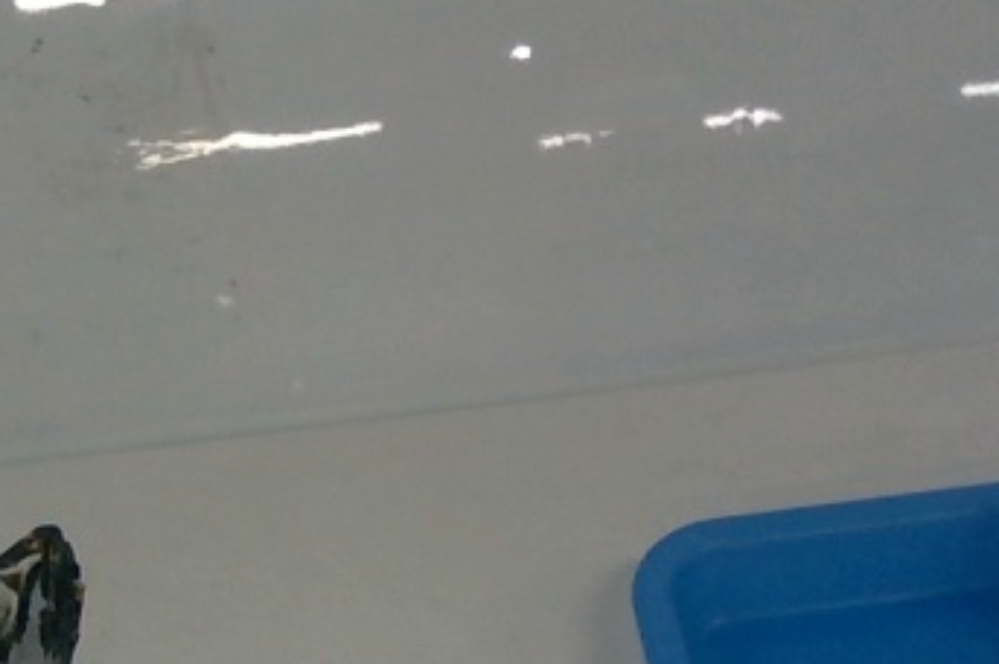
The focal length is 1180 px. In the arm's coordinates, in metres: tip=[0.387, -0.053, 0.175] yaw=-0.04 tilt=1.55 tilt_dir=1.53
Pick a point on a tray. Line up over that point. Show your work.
Tray: at (851, 650)
Going straight down, the gripper lands: below the image
Offset right in the image ≈ 0.102 m
Offset up in the image ≈ 0.204 m
Image right, in the arm's axes = (cos(yaw), sin(yaw)) = (cos(-0.04), sin(-0.04)) = (0.999, -0.040)
Image up, in the arm's axes = (-sin(yaw), cos(yaw)) = (0.040, 0.999)
Move = offset right * image right + offset up * image up = 0.102 * (0.999, -0.040) + 0.204 * (0.040, 0.999) = (0.110, 0.200) m
New position = tip + move = (0.387, -0.053) + (0.110, 0.200) = (0.497, 0.147) m
Length of the move = sqrt(0.110^2 + 0.200^2) = 0.228 m
Already lined up (within 0.02 m)? 0.228 >= 0.02, so no
